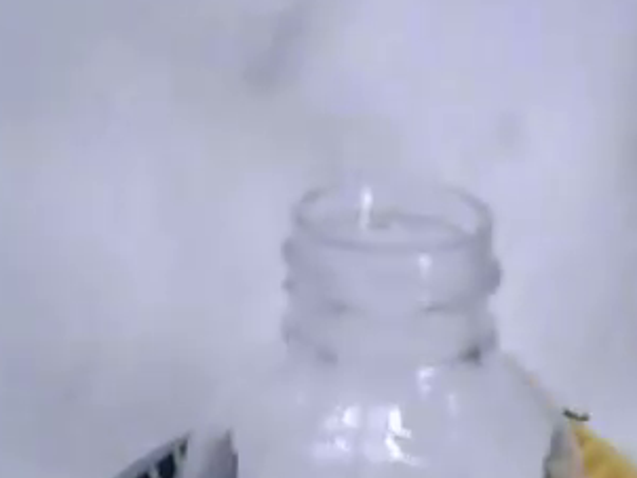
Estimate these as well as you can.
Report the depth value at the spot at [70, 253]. Around 17.7 centimetres
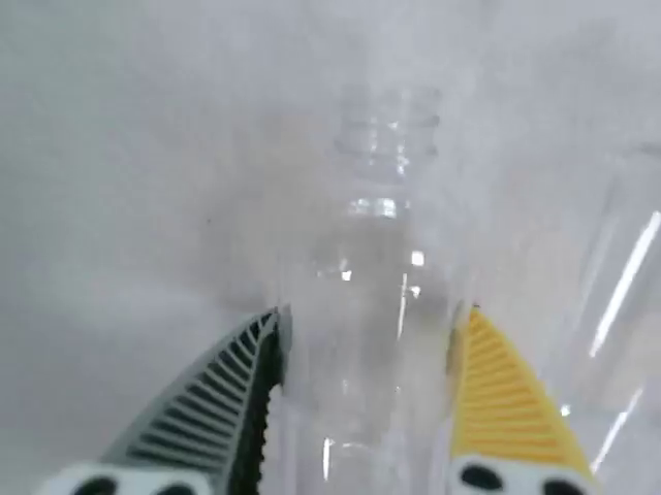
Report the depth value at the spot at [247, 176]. Around 11.5 centimetres
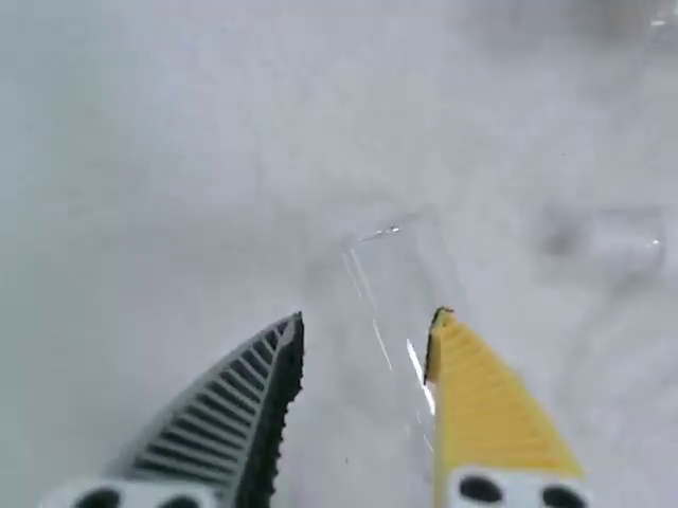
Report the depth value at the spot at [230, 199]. Around 20.0 centimetres
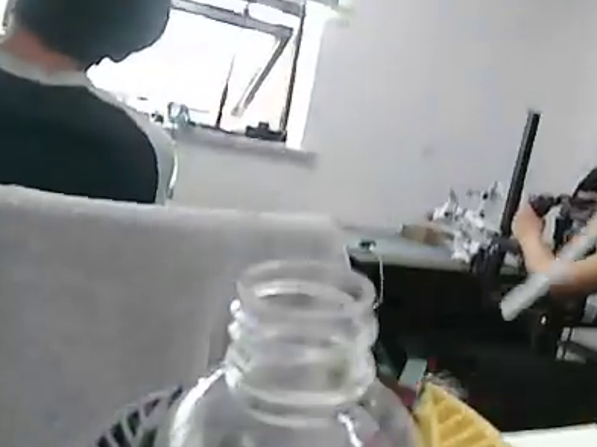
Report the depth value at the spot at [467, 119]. Around 270.4 centimetres
